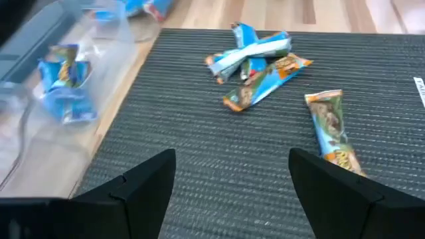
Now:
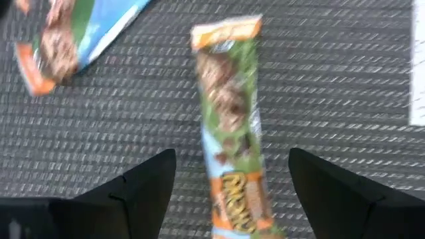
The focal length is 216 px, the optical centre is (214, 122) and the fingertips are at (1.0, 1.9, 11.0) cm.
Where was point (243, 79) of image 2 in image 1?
[337, 112]
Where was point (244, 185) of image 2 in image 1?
[347, 156]
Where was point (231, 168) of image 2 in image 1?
[338, 148]
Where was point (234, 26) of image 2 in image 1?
[328, 92]
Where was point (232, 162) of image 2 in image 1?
[339, 145]
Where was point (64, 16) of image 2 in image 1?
[252, 83]
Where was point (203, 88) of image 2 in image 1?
[317, 114]
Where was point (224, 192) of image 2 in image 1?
[336, 159]
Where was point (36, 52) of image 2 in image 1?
[234, 96]
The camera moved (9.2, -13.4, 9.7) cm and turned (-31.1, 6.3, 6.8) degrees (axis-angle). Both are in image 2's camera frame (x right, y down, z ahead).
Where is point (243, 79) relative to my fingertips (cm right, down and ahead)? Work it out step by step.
In image 1: (337, 112)
Lens distortion: small
Without the rotation = (337, 112) rotated by (31.1, -6.3, -6.8) degrees = (319, -34)
Shift in y = -34 - 79 = -113 px
Pixels from centre = -34 - 122 = -156 px
Depth = (focal length · move down - pixels from centre · move ahead) / shift = (216 · (-13.4) - (-156) · 9.7) / (-113) = (-2894.4 - (-1513.2)) / (-113) = -1381.2 / (-113) = 12.2 cm
Right of the camera = (x - centre x) · depth / focal length = (243 - 214) · 12.2 / 216 = 1.6 cm
Down from the camera = (y - centre y) · depth / focal length = (79 - 122) · 12.2 / 216 = -2.4 cm
From the fingertips = (right, down, depth) - fingertips = (1.6, -2.4, 12.2) - (1.0, 1.9, 11.0) = (0.6, -4.3, 1.2) cm
Would closing now pinch that exact spot? no
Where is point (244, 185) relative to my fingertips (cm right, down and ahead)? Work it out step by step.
In image 1: (347, 156)
Lens distortion: small
Without the rotation = (347, 156) rotated by (31.1, -6.3, -6.8) degrees = (321, 20)
Shift in y = 20 - 185 = -165 px
Pixels from centre = 20 - 122 = -102 px
Depth = (focal length · move down - pixels from centre · move ahead) / shift = (216 · (-13.4) - (-102) · 9.7) / (-165) = (-2894.4 - (-989.4)) / (-165) = -1905 / (-165) = 11.5 cm
Right of the camera = (x - centre x) · depth / focal length = (244 - 214) · 11.5 / 216 = 1.6 cm
Down from the camera = (y - centre y) · depth / focal length = (185 - 122) · 11.5 / 216 = 3.4 cm
From the fingertips = (right, down, depth) - fingertips = (1.6, 3.4, 11.5) - (1.0, 1.9, 11.0) = (0.6, 1.5, 0.5) cm
Would closing now pinch that exact spot? maybe
